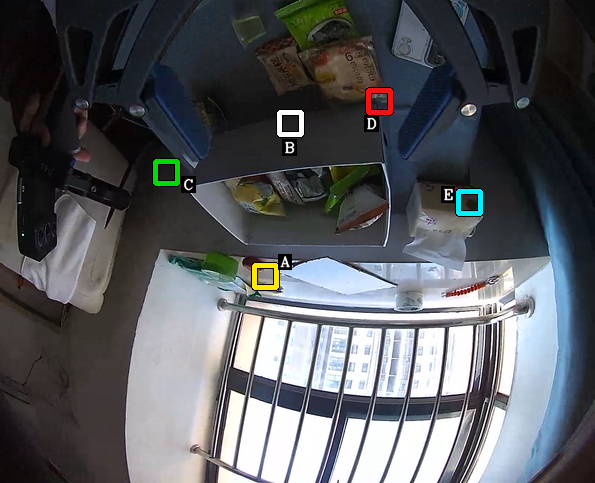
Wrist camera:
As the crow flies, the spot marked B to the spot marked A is five hundred twenty-seven millimetres.
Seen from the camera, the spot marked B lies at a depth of three hundred one millimetres.
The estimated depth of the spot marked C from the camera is nine hundred fifty-six millimetres.
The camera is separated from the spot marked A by seven hundred fifteen millimetres.
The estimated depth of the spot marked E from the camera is three hundred thirty-three millimetres.
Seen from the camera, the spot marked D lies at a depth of two hundred sixty-seven millimetres.
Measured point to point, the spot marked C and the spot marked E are one thousand one hundred sixty-nine millimetres apart.
